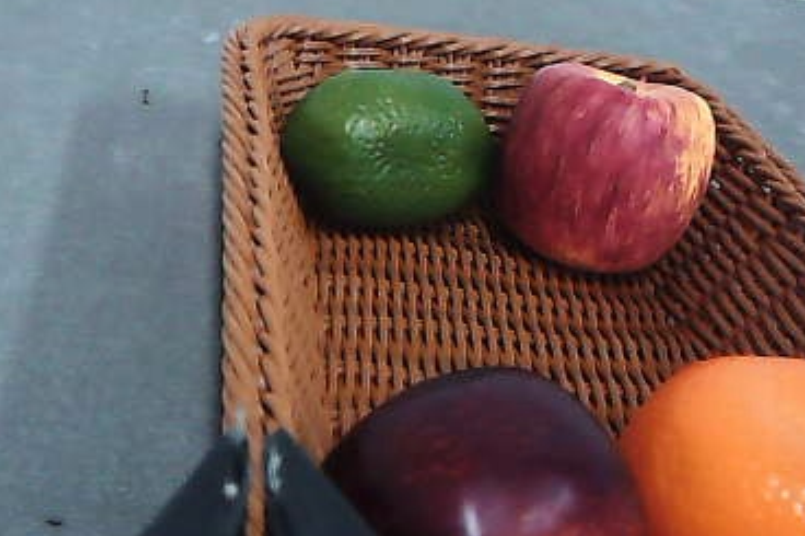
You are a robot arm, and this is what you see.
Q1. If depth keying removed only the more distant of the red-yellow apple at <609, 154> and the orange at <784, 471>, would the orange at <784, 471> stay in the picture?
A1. yes

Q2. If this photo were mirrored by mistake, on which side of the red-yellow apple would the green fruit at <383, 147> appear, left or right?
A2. right

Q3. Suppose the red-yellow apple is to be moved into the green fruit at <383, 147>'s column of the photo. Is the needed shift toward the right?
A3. no

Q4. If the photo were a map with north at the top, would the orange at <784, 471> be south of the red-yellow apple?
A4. yes

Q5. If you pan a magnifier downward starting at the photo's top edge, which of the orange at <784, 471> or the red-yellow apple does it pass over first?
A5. the red-yellow apple

